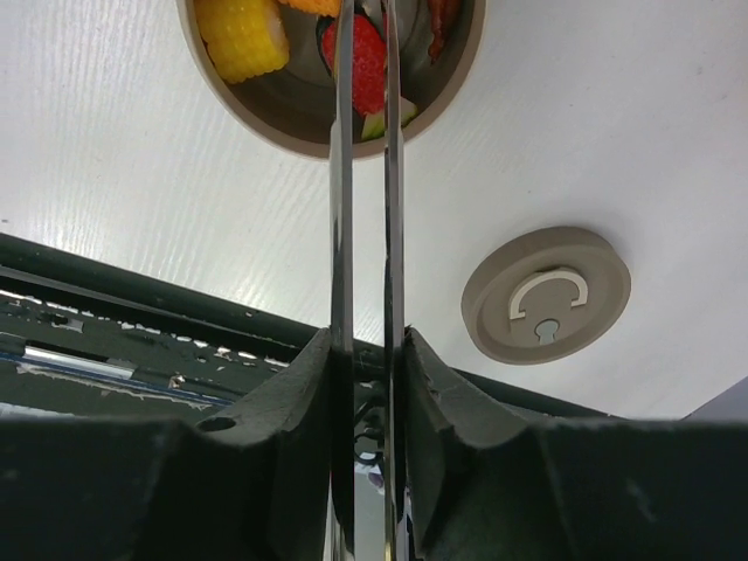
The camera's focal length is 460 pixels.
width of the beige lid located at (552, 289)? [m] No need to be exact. 0.11 meters or so.
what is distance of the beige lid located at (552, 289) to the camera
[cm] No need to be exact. 31 centimeters from the camera.
